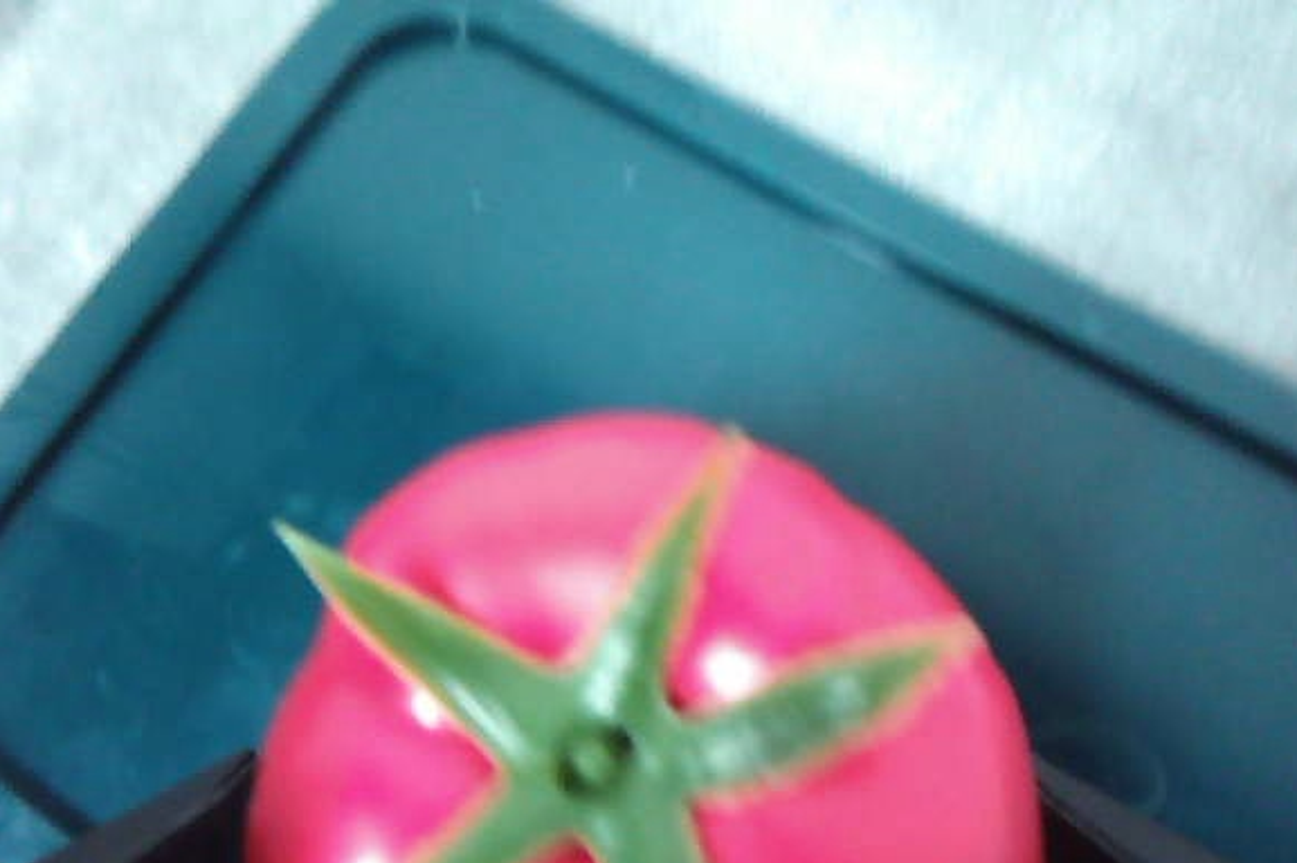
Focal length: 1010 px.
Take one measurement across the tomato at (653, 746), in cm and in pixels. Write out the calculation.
Actual span ≈ 6.9 cm
Edge pixels: (266, 746), (1026, 746)
Apparent span = 1026 - 266 = 760 px
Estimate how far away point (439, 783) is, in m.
0.08
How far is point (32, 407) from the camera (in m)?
0.16
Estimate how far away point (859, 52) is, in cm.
16.9
